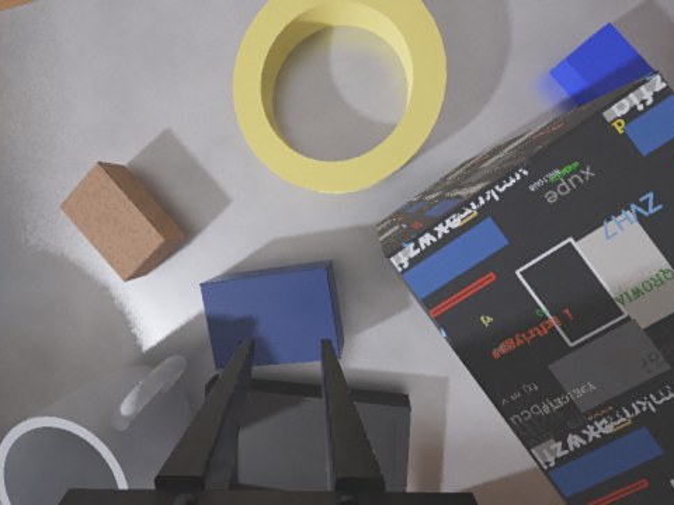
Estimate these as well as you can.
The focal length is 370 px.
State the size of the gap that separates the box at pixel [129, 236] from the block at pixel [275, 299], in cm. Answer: 3.2 centimetres.
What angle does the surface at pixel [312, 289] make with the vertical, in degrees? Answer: 90°.
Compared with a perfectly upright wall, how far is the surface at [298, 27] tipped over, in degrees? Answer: 0°.
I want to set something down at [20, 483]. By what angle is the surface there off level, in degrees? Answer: 90°.
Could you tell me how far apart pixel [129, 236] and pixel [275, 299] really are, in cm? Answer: 9.4 centimetres.
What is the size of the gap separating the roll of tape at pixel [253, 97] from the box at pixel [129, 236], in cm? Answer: 7.1 centimetres.
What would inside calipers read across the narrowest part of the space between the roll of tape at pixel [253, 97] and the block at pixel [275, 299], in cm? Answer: 3.9 centimetres.
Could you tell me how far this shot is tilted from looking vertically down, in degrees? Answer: 9°.
